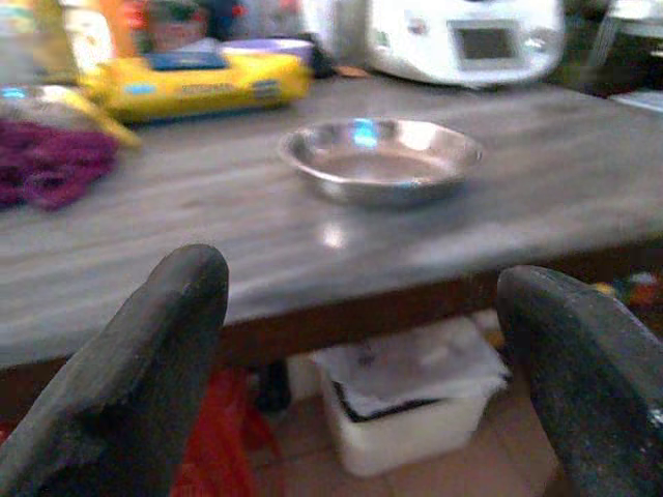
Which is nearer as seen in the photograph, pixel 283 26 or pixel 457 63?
pixel 457 63

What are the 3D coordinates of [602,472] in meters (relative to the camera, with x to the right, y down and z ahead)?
(0.042, 0.036, 0.066)

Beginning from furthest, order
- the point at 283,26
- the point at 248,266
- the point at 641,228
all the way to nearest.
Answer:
the point at 283,26 → the point at 641,228 → the point at 248,266

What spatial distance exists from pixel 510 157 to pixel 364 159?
142 millimetres

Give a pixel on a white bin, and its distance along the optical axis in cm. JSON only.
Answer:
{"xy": [399, 399], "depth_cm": 71.4}

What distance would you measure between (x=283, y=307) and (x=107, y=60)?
1.535ft

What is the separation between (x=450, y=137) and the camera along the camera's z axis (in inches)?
14.01

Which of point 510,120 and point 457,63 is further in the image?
point 457,63

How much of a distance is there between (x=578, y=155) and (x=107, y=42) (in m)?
0.597

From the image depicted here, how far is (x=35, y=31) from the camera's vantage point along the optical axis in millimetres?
628

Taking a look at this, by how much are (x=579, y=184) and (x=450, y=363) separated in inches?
19.51

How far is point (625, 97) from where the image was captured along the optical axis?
0.631m

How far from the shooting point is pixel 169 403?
0.069 metres

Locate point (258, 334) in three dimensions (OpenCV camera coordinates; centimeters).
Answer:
(-4.5, 5.2, 24.7)

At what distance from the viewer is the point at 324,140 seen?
384 mm

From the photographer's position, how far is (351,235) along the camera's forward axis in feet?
0.948

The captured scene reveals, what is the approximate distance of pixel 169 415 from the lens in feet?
0.228

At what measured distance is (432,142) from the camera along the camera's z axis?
367 millimetres

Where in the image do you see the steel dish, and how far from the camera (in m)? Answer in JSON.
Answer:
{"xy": [378, 157], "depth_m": 0.377}
